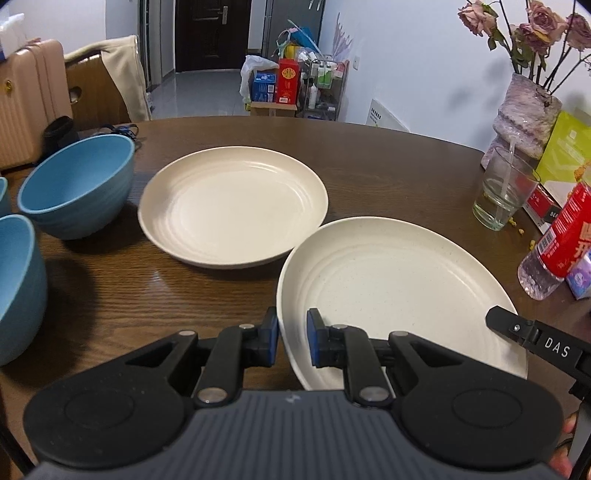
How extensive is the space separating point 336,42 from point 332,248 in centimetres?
228.3

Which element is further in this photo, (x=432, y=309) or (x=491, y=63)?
(x=491, y=63)

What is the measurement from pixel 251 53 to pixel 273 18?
6.181 feet

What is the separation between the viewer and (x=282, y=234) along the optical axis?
0.28m

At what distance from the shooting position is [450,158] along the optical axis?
1.688ft

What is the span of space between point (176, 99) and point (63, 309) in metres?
3.37

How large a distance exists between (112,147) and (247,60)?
6.676 ft

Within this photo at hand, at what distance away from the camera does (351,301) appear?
19.5 cm

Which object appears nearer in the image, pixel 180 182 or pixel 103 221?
pixel 103 221

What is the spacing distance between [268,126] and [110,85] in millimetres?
448

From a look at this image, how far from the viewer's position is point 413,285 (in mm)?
214

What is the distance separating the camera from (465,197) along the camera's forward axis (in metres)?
0.41

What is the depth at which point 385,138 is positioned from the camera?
51.8cm

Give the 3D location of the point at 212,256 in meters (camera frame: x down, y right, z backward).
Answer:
(0.015, -0.077, -0.249)

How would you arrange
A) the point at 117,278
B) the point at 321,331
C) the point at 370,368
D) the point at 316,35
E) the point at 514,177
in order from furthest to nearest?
the point at 316,35, the point at 514,177, the point at 117,278, the point at 321,331, the point at 370,368

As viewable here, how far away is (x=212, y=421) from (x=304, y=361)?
0.339 feet

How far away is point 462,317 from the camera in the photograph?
0.642 feet

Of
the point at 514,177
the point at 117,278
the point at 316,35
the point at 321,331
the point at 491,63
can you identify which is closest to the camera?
the point at 321,331

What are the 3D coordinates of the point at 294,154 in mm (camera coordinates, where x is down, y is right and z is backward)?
(-132, -2, -415)

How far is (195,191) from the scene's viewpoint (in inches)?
12.33

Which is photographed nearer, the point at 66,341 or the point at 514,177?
the point at 66,341

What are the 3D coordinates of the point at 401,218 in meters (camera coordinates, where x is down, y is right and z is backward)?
(-0.028, 0.136, -0.336)

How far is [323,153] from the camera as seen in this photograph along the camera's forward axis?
1.404 feet
